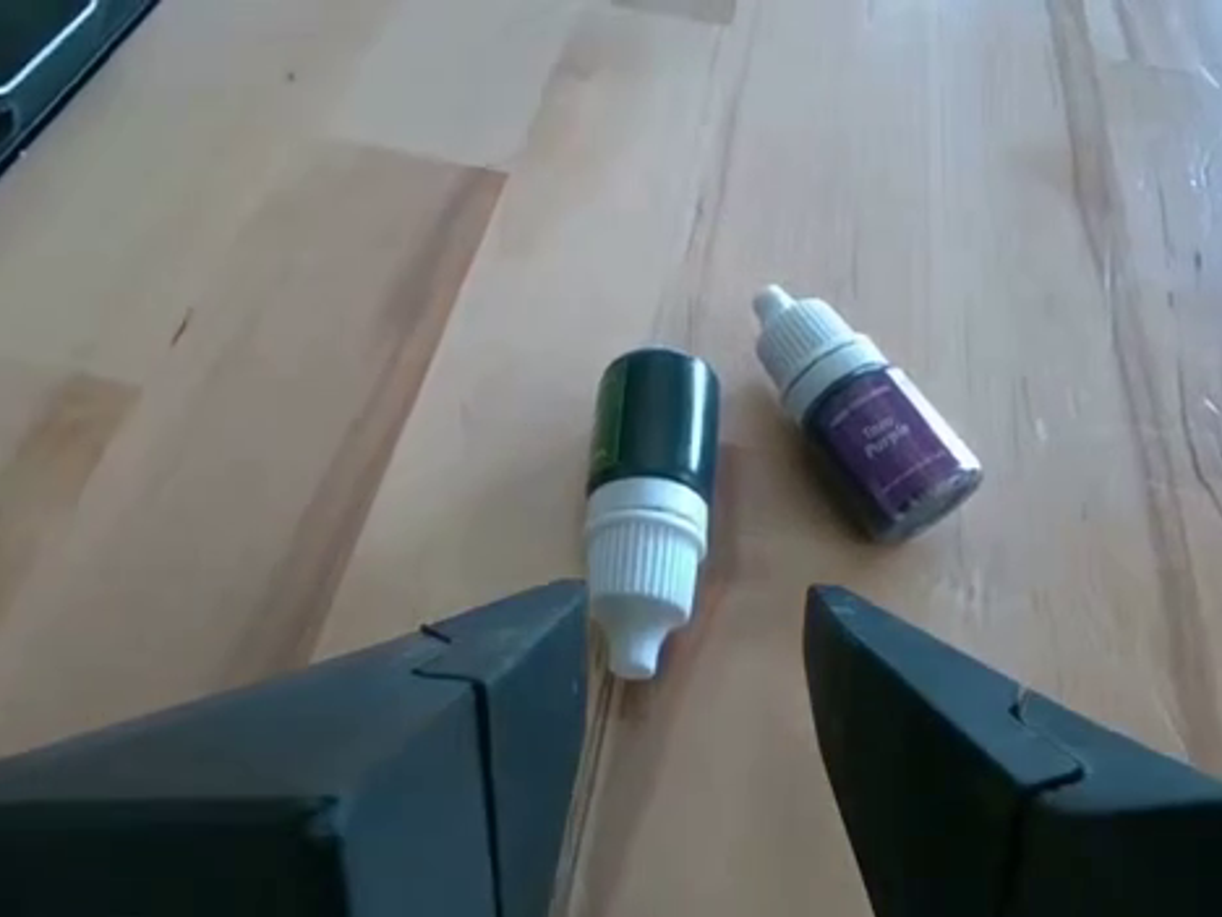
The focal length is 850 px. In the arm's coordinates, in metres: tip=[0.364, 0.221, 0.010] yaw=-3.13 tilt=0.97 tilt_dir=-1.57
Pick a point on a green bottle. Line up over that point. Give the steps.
Green bottle: at (651, 468)
Spot straight below the gripper: (694, 670)
Offset right in the picture ≈ -0.007 m
Offset up in the picture ≈ 0.024 m
Picture right, in the arm's axes = (cos(yaw), sin(yaw)) = (cos(-3.13), sin(-3.13)) = (-1.000, -0.012)
Picture up, in the arm's axes = (-sin(yaw), cos(yaw)) = (0.012, -1.000)
Move = offset right × picture right + offset up × picture up = -0.007 × (-1.000, -0.012) + 0.024 × (0.012, -1.000) = (0.007, -0.024) m
Goal = tip + move = (0.364, 0.221) + (0.007, -0.024) = (0.371, 0.197) m
Length of the move = √(0.007² + (-0.024)²) = 0.025 m
Lined up already (within 0.02 m)? 0.025 ≥ 0.02, so no
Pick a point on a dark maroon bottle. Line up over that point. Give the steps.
Dark maroon bottle: at (878, 434)
Spot straight below the gripper: (694, 670)
Offset right in the picture ≈ 0.028 m
Offset up in the picture ≈ 0.033 m
Picture right, in the arm's axes = (cos(yaw), sin(yaw)) = (cos(-3.13), sin(-3.13)) = (-1.000, -0.012)
Picture up, in the arm's axes = (-sin(yaw), cos(yaw)) = (0.012, -1.000)
Move = offset right × picture right + offset up × picture up = 0.028 × (-1.000, -0.012) + 0.033 × (0.012, -1.000) = (-0.028, -0.033) m
Goal = tip + move = (0.364, 0.221) + (-0.028, -0.033) = (0.336, 0.188) m
Length of the move = √((-0.028)² + (-0.033)²) = 0.043 m
Lined up already (within 0.02 m)? 0.043 ≥ 0.02, so no
